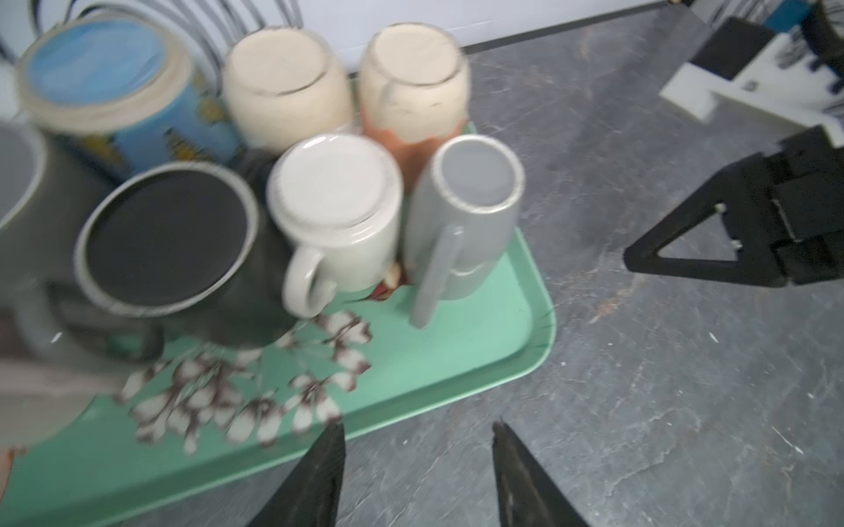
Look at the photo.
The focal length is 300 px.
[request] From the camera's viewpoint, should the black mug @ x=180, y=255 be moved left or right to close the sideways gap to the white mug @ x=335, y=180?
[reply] Right
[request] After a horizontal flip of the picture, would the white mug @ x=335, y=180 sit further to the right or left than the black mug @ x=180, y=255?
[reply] Left
